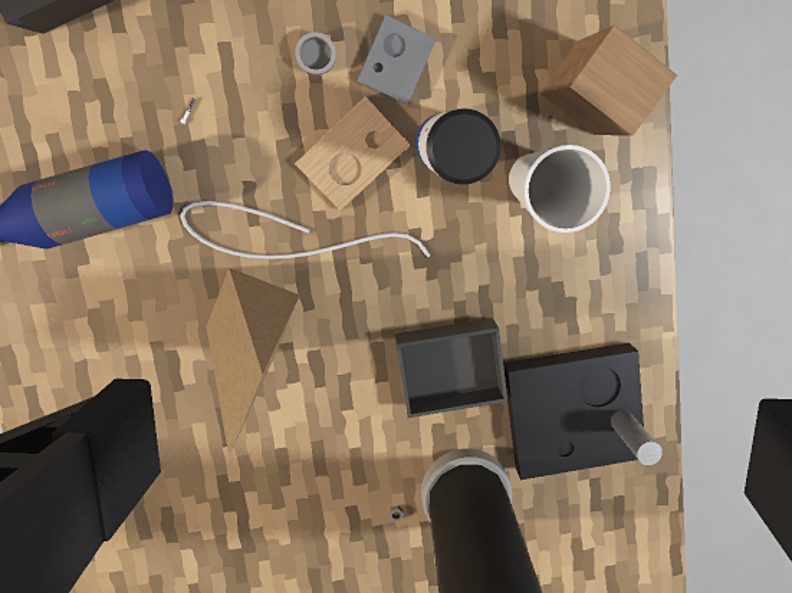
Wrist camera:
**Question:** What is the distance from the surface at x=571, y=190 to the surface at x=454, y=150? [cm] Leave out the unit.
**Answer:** 15.1

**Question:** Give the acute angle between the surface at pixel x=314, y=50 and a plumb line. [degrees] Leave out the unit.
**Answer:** 89

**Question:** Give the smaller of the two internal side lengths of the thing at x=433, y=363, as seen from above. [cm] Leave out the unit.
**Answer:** 6.7

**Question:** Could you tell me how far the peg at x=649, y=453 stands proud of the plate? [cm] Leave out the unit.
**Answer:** 6.3

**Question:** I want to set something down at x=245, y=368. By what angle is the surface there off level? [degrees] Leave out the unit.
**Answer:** 70

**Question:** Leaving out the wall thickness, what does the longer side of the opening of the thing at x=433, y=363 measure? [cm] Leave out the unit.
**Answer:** 8.9

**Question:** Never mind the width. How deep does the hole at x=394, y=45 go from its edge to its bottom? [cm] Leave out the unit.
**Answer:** 0.4

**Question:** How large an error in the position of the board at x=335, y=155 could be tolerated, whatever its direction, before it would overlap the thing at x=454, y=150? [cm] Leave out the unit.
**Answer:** 0.5

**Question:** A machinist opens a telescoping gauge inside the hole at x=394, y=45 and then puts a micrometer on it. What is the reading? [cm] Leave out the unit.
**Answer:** 1.9

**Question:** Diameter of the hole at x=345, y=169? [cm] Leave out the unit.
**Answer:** 2.9

